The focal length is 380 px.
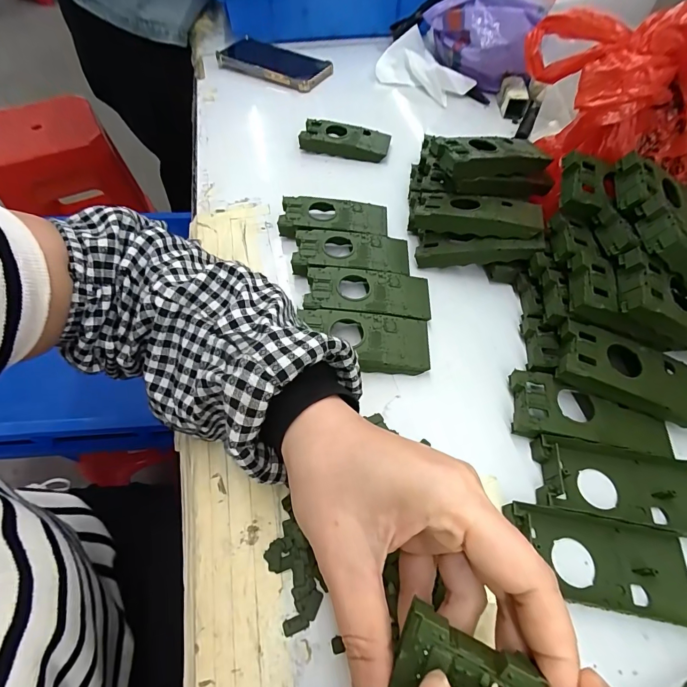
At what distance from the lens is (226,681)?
19.6cm

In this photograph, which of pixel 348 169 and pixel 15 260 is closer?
pixel 15 260

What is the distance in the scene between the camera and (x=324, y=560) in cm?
14.8

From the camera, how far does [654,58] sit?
27.0 centimetres

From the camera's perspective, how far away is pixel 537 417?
256mm

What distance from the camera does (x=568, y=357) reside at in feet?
0.851

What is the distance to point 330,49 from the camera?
0.608 meters

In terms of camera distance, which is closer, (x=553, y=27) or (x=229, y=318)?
(x=229, y=318)

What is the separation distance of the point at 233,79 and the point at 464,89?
332 millimetres

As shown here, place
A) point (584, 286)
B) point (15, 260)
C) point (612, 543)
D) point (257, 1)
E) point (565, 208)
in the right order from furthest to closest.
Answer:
point (257, 1) → point (565, 208) → point (584, 286) → point (612, 543) → point (15, 260)

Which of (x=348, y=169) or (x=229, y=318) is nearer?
(x=229, y=318)

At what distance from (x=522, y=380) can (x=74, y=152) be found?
3.765 ft

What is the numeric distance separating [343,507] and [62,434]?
0.478 m

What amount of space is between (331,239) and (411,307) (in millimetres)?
106

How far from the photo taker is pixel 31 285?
0.658 feet

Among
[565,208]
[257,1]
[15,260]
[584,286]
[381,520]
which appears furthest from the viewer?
[257,1]

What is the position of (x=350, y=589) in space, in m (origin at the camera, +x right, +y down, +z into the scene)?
(0.003, 0.093, 0.143)

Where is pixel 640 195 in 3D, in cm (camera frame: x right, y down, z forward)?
(21.1, -10.5, 26.9)

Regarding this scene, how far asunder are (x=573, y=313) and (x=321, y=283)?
192 mm

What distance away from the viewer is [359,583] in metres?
0.143

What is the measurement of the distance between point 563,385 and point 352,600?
8.26 inches

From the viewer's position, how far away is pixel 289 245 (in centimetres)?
37.1

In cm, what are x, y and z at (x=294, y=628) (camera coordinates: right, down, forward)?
(-2.7, 15.7, 20.8)
